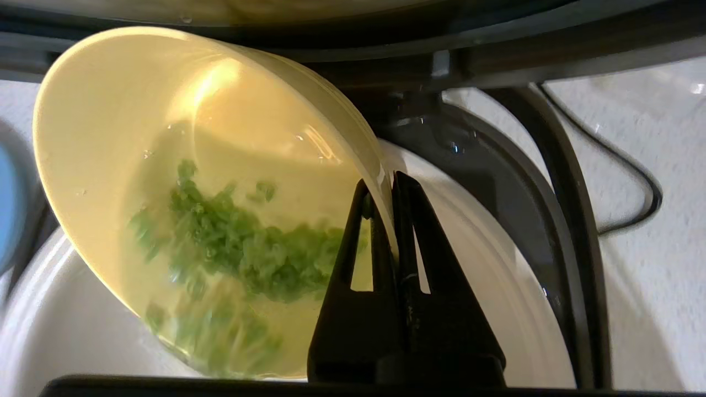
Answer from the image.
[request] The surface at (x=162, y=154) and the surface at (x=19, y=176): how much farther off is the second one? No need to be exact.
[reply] Around 17 cm.
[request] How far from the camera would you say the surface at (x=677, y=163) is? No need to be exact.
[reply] Around 28 cm.
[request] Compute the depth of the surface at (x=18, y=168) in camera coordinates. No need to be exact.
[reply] Around 34 cm.
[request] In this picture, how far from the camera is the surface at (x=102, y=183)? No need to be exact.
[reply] Around 16 cm.
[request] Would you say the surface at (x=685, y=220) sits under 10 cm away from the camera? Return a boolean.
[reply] False
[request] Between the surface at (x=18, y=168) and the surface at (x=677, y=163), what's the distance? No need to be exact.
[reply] Around 59 cm.
